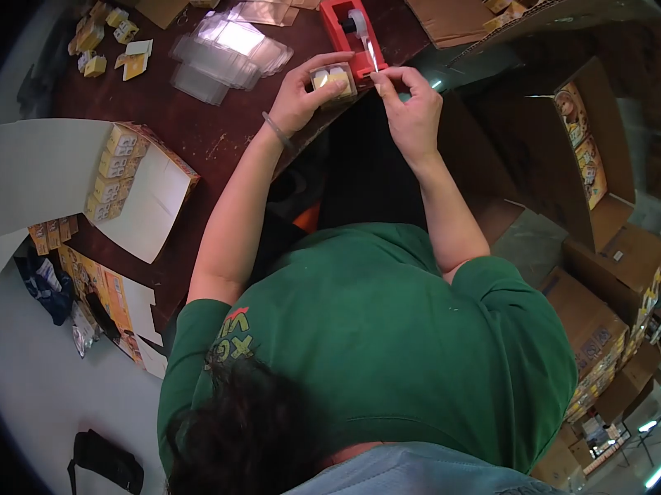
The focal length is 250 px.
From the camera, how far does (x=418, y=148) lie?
269 mm

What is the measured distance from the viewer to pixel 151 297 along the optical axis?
1.620ft

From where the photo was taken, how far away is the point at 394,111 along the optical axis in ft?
0.84

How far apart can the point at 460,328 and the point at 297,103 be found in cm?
29.4

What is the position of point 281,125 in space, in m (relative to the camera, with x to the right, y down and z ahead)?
(-0.063, -0.151, 0.284)

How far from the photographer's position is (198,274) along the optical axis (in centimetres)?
31.1

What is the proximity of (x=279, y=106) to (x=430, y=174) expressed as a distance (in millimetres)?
208

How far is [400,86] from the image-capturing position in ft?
0.82

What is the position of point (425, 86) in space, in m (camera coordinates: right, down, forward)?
(0.105, -0.184, 0.232)

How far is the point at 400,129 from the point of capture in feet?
0.86

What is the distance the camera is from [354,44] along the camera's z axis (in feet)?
0.91

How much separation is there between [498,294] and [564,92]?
0.54 m

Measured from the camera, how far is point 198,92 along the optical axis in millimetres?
328

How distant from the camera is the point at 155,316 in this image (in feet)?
1.69

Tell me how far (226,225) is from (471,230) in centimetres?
33.4

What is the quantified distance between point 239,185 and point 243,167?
24 mm

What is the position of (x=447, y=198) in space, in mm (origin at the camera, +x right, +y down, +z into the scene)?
(151, -64, 300)
